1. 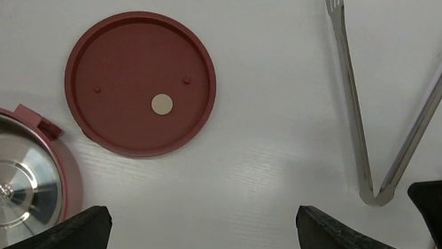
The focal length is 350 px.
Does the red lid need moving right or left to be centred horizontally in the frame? right
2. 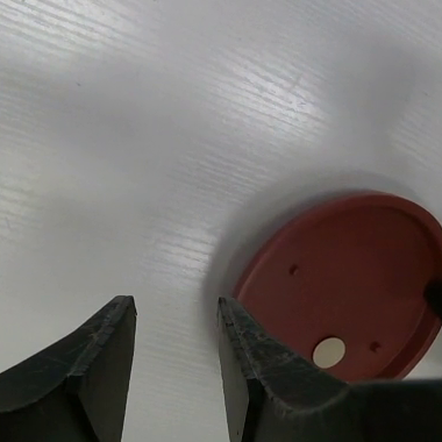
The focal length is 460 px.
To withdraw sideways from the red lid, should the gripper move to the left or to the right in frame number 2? left
